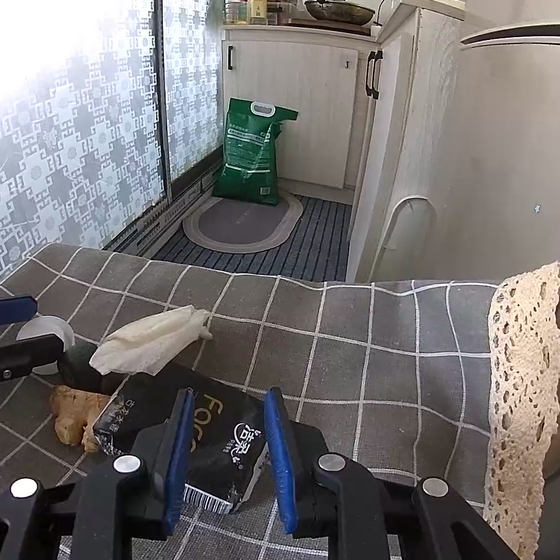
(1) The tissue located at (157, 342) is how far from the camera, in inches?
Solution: Around 6.1 inches
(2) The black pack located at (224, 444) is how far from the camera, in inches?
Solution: Around 5.5 inches
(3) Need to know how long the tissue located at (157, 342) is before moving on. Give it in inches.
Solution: Around 2.4 inches
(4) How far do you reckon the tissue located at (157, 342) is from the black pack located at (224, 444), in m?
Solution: Around 0.055 meters
